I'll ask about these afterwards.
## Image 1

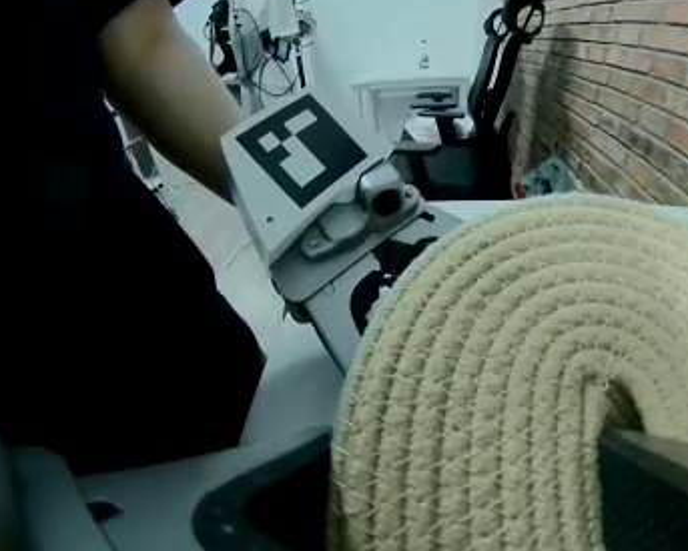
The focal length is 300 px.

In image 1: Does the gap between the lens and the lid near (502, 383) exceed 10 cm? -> no
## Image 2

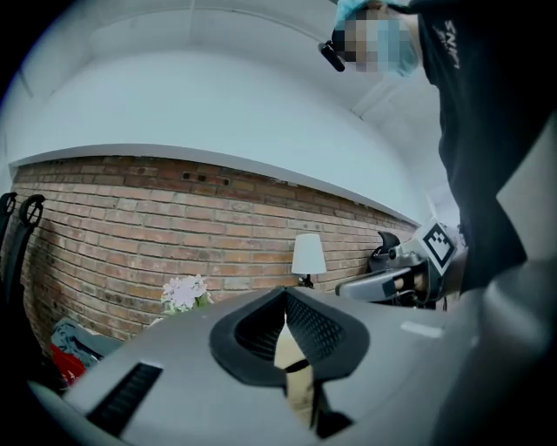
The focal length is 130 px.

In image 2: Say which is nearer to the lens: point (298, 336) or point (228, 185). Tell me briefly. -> point (298, 336)
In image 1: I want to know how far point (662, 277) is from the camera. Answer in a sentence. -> The depth is 6.1 cm.
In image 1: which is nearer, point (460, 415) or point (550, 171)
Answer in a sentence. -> Pretty sure it's point (460, 415).
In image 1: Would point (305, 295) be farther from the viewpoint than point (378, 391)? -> yes
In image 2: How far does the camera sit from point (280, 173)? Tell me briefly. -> Somewhere near 63.2 cm.
